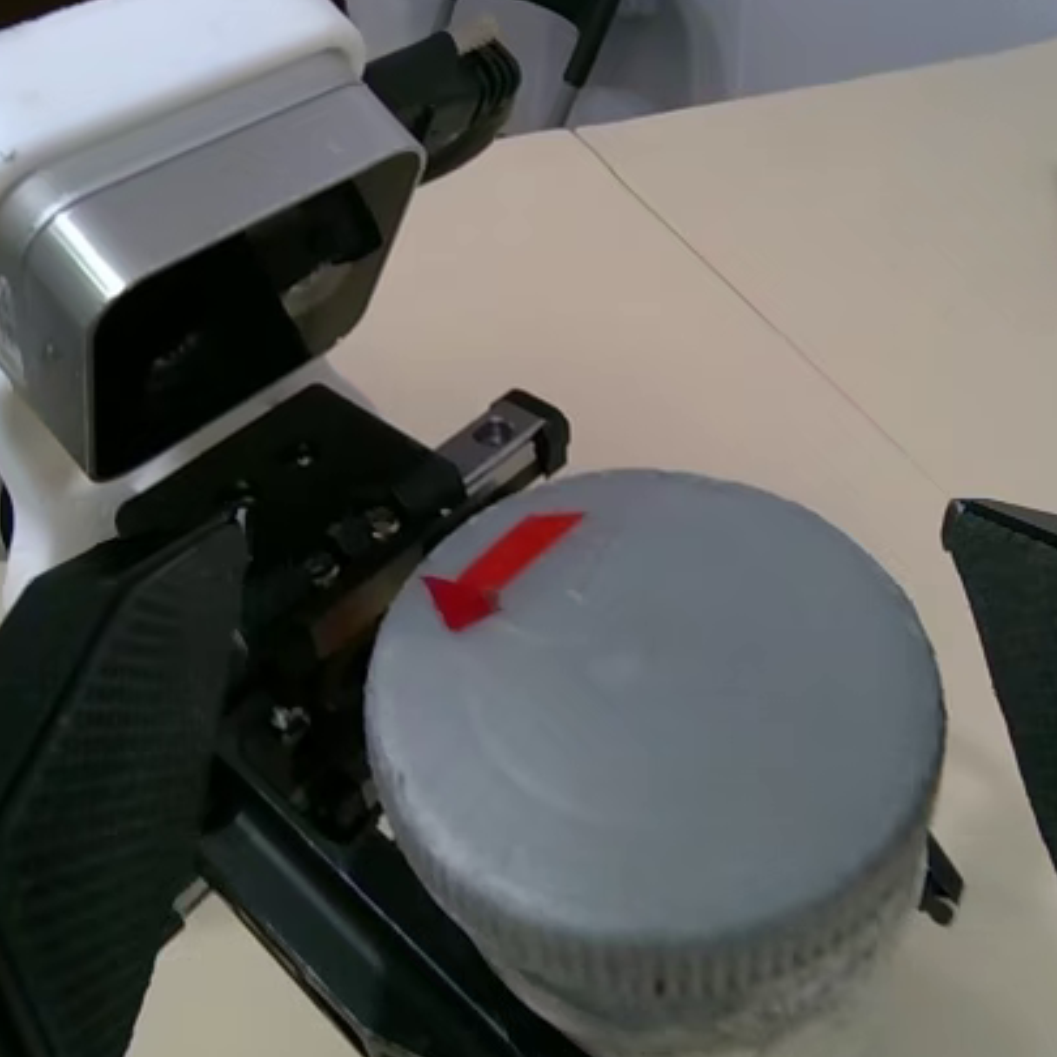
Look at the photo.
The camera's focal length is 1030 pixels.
How wide is the grey ribbed lid located at (x=658, y=773), for grasping purposes (cm)? Digits only.
4.7
i need the depth for the grey ribbed lid located at (x=658, y=773)
(in cm) Digits only.
7.6
